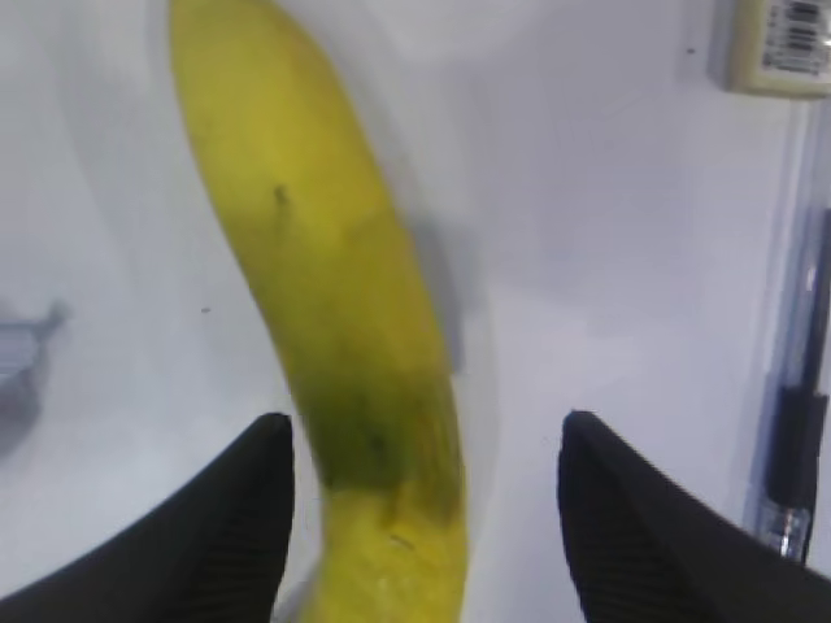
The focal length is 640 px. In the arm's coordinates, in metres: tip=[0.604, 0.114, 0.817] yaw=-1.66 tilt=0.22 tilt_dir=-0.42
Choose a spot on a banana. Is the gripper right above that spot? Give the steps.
Banana: at (321, 245)
Spot straight below the gripper: (428, 457)
Error right in the image ~ -0.020 m
Error up in the image ~ 0.040 m
Image right, in the arm's axes = (cos(yaw), sin(yaw)) = (cos(-1.66), sin(-1.66)) = (-0.089, -0.996)
Image up, in the arm's axes = (-sin(yaw), cos(yaw)) = (0.996, -0.089)
Move = error right * image right + error up * image up = -0.020 * (-0.089, -0.996) + 0.040 * (0.996, -0.089) = (0.042, 0.016) m
New position = tip + move = (0.604, 0.114) + (0.042, 0.016) = (0.646, 0.130) m
Distance to move = sqrt(0.042**2 + 0.016**2) = 0.045 m
Lined up (within 0.02 m)? 0.045 >= 0.02, so no
